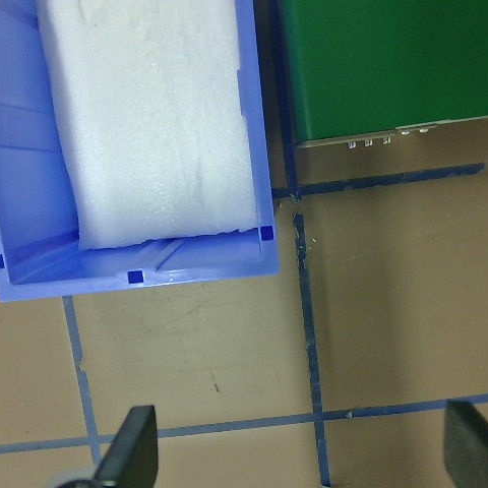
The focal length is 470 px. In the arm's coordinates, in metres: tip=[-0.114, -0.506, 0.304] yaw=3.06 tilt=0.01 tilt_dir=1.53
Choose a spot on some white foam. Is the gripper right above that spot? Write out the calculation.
White foam: at (151, 124)
Where the gripper would land: (274, 265)
Gap right in the picture ≈ -0.102 m
Gap up in the picture ≈ 0.132 m
Picture right, in the arm's axes = (cos(yaw), sin(yaw)) = (cos(3.06), sin(3.06)) = (-0.997, 0.082)
Picture up, in the arm's axes = (-sin(yaw), cos(yaw)) = (-0.082, -0.997)
Move = gap right × picture right + gap up × picture up = -0.102 × (-0.997, 0.082) + 0.132 × (-0.082, -0.997) = (0.091, -0.140) m
New position = tip + move = (-0.114, -0.506) + (0.091, -0.140) = (-0.023, -0.646) m
Length of the move = √(0.091² + (-0.140)²) = 0.167 m
Lined up (within 0.02 m)? 0.167 ≥ 0.02, so no
